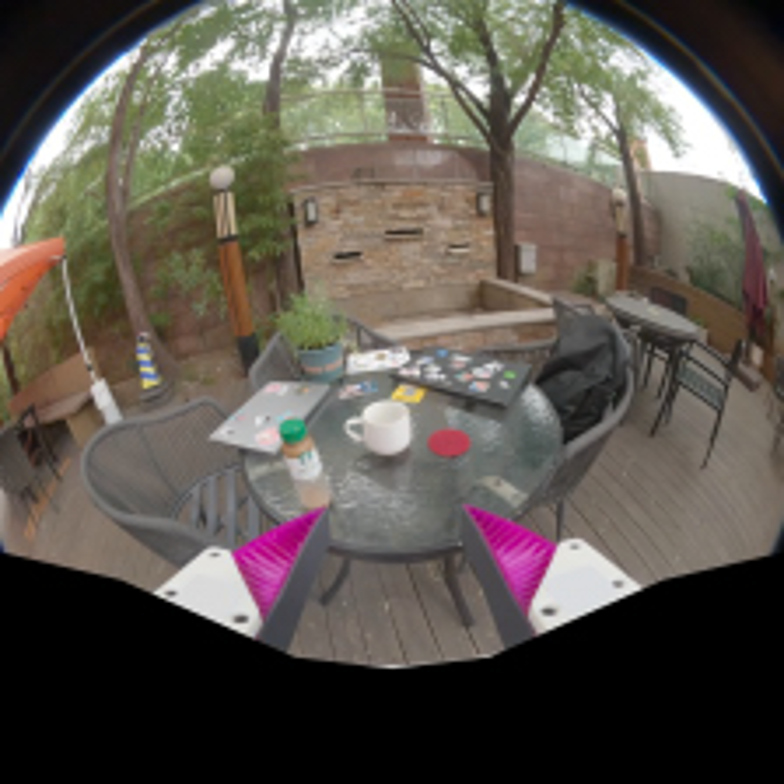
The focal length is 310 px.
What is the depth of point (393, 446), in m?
0.620
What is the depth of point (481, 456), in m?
0.614
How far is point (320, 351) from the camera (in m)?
0.907
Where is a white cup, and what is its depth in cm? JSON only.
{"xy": [383, 435], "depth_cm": 60.4}
